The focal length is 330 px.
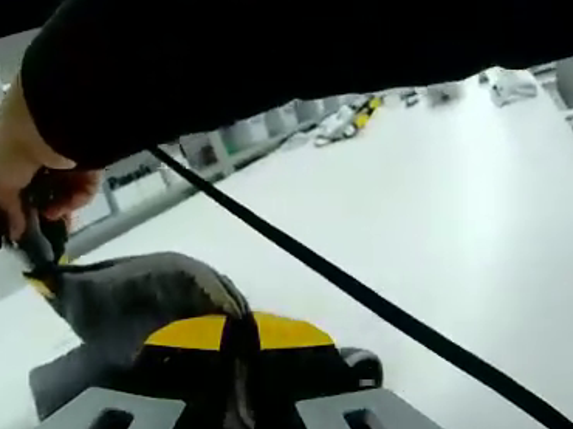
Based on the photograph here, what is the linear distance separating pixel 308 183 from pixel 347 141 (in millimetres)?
373

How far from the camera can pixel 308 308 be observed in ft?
0.987

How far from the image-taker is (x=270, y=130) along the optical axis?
3483mm

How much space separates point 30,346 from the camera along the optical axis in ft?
1.233

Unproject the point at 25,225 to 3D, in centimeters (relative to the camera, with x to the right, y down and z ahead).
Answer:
(-20.2, 1.6, 19.9)

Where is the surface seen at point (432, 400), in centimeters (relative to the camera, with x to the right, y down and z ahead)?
(8.9, 11.0, 15.7)

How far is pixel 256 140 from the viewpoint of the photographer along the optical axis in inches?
130.10

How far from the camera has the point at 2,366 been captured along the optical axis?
1.053 ft

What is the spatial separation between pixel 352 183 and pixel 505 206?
0.338m

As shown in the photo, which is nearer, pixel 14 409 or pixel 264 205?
pixel 14 409

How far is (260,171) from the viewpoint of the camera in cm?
116.0

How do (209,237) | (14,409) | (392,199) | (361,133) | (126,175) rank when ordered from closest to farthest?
(14,409)
(392,199)
(209,237)
(361,133)
(126,175)

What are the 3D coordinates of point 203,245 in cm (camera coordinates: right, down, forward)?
(-15.4, 6.0, 60.5)

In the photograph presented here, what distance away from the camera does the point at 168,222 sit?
0.946 m

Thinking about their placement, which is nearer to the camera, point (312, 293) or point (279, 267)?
point (312, 293)

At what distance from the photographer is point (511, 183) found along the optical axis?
33.1cm

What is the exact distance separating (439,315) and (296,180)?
63.2cm

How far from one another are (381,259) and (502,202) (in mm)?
154

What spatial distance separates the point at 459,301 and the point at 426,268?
6.1 centimetres

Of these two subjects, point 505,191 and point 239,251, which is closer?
point 505,191

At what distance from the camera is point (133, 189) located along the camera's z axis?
242.5 centimetres

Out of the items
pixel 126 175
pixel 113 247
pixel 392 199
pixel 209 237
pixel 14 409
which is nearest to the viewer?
pixel 14 409

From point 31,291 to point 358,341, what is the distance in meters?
0.875
